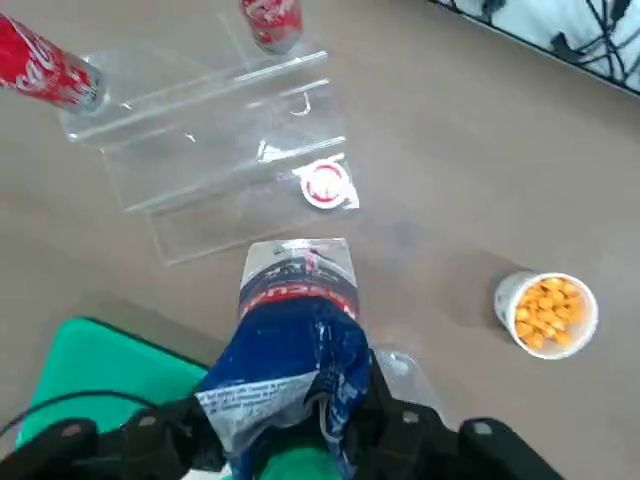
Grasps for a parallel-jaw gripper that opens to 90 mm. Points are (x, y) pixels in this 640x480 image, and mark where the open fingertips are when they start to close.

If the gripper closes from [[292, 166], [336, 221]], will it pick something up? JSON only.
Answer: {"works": true}

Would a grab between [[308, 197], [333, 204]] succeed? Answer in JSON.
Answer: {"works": false, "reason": "too_narrow"}

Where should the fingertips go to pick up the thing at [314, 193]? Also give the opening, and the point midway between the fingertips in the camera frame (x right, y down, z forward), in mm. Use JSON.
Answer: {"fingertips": [[295, 184], [355, 185]], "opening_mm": 74, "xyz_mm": [3, -73, 477]}

